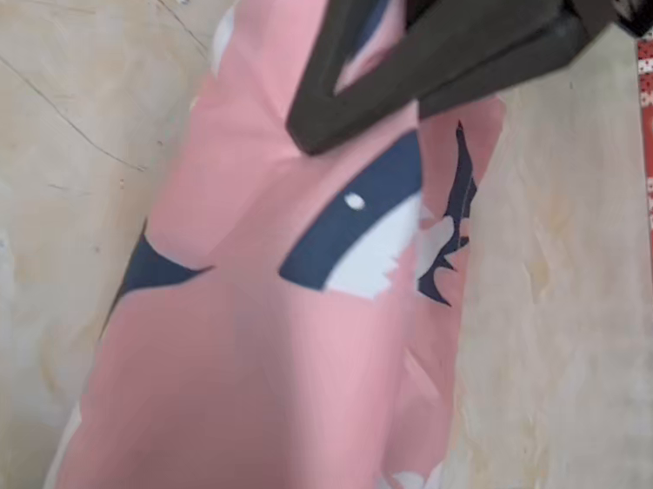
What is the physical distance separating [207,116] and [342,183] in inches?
2.43

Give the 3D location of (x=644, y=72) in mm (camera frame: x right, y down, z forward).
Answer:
(312, -160, 590)

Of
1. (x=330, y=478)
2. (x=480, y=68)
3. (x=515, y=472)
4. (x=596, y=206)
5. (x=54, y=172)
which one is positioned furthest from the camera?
(x=596, y=206)

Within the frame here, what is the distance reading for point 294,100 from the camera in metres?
0.178

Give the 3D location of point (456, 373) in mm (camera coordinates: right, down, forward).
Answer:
(72, 66, 334)

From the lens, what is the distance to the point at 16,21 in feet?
0.595

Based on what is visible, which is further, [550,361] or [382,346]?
[550,361]

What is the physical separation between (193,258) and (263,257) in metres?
0.025

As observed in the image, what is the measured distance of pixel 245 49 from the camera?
0.191 m

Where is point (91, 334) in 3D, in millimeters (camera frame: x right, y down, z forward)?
(-79, 28, 193)

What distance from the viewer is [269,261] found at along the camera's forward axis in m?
0.154

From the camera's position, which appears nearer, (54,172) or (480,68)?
(480,68)

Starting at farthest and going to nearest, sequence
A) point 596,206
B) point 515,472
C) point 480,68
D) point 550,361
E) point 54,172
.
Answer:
point 596,206, point 550,361, point 515,472, point 54,172, point 480,68

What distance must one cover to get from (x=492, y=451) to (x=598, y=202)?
0.234 meters

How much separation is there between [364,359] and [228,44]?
0.114 metres

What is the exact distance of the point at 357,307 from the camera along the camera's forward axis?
148 mm

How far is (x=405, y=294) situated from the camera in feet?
0.509

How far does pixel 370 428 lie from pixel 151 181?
119 mm

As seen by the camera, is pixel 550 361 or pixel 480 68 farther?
pixel 550 361

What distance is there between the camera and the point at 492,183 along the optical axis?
378mm

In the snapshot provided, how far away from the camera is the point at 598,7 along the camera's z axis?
0.507 feet

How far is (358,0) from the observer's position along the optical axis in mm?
169

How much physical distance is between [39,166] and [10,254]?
0.028 meters
